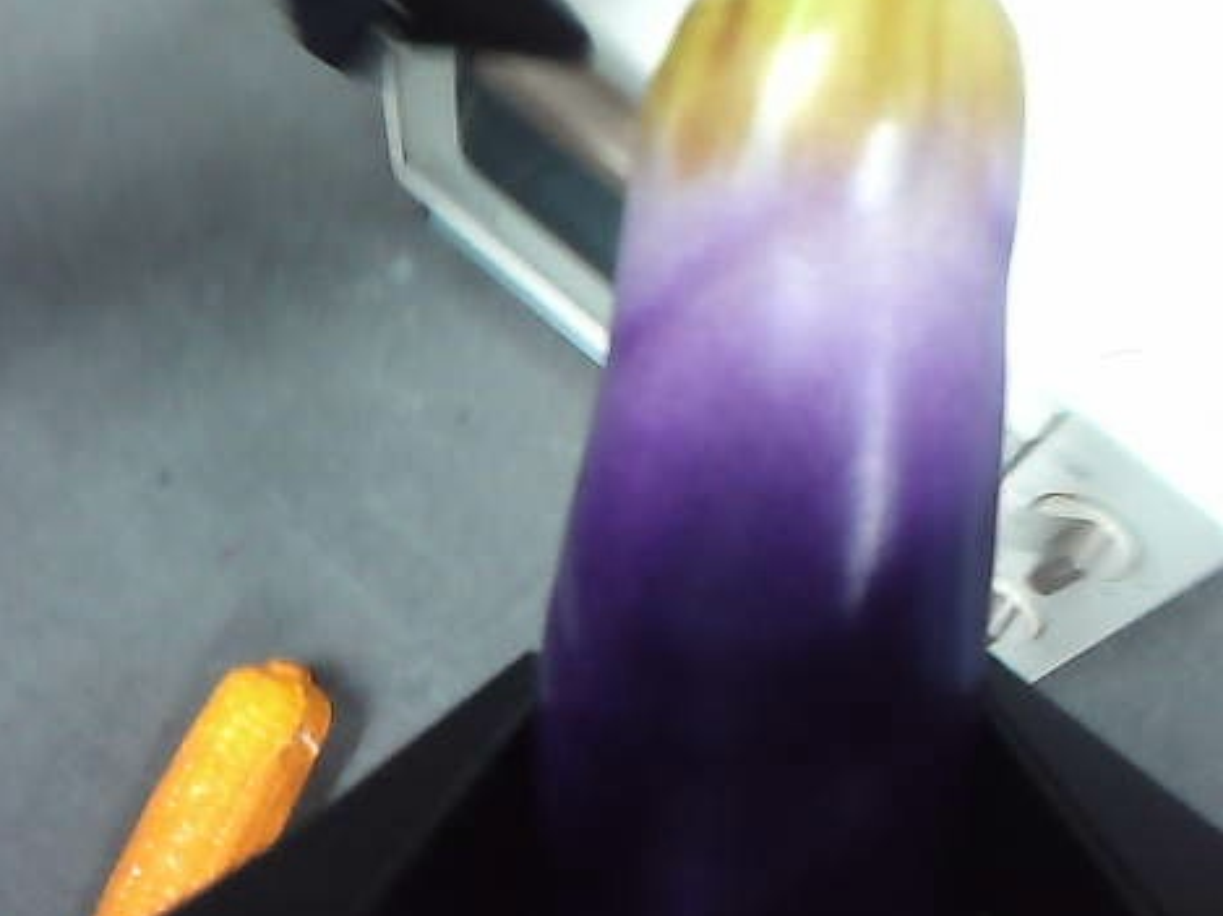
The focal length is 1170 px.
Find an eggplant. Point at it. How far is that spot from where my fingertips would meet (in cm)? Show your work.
Where the fingertips would meet: pixel (755, 688), depth ≈ 12.3 cm
Eggplant: pixel (791, 564), depth ≈ 8.4 cm
Ahead = object depth - fingertip depth = 8.4 - 12.3 = -3.9 cm
Right of the fingertips ≈ 0.2 cm
Down from the fingertips ≈ -1.8 cm
Straight-line distance = √(ahead² + right² + down²) = √((-3.9)² + 0.2² + (-1.8)²) = 4.3 cm
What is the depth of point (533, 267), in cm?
52.7
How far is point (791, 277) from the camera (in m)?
0.087
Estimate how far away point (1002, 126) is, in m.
0.094
